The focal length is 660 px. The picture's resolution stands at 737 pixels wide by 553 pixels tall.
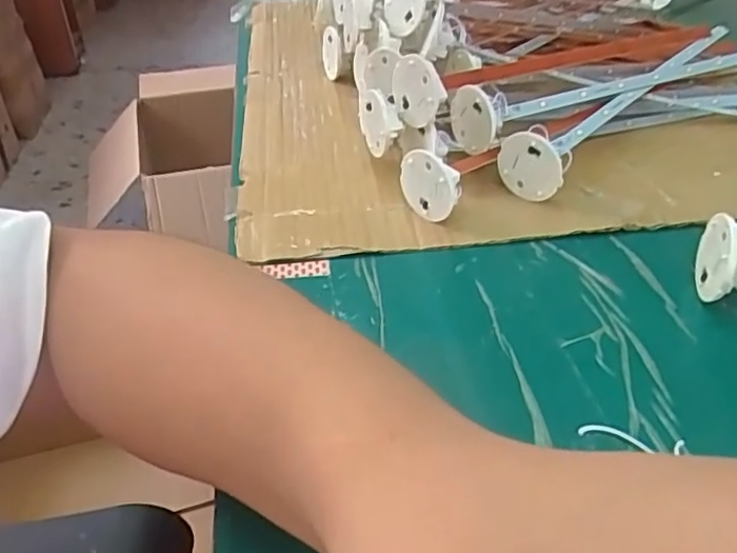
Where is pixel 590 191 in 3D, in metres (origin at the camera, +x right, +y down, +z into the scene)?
(0.127, -0.049, 0.384)

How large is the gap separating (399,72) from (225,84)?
1.54m

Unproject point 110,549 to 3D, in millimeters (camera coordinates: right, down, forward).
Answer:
(-152, 160, 384)

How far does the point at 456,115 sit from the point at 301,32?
267mm

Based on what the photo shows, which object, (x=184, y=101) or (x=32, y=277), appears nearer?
(x=32, y=277)

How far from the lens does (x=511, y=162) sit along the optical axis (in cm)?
37.3

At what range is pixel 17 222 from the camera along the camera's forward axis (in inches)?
9.77

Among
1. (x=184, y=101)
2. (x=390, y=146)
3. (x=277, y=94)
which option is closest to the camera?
(x=390, y=146)

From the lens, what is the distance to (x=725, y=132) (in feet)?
1.50

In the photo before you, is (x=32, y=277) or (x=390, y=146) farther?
(x=390, y=146)

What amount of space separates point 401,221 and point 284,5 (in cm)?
40.1

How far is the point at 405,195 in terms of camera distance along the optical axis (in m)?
0.37

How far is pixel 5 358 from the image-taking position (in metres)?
0.23

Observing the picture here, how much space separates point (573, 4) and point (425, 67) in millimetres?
281

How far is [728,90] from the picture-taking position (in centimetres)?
48.4

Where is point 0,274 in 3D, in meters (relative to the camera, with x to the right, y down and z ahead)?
(-0.129, -0.001, 0.229)

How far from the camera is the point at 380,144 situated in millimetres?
397

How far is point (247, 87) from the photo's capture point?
52.2 centimetres

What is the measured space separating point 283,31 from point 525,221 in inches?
14.34

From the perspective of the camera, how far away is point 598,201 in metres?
0.37

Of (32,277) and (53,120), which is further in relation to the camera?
(53,120)

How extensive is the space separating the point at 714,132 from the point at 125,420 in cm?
42.2

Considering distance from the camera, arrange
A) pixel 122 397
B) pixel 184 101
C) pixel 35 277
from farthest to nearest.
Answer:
pixel 184 101
pixel 35 277
pixel 122 397
